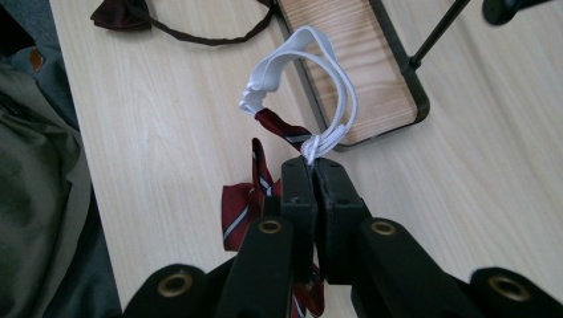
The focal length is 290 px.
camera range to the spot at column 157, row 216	10.8 inches.
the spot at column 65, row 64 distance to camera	11.8 inches.
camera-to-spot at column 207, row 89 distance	11.5 inches.
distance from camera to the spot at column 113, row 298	14.0 inches.
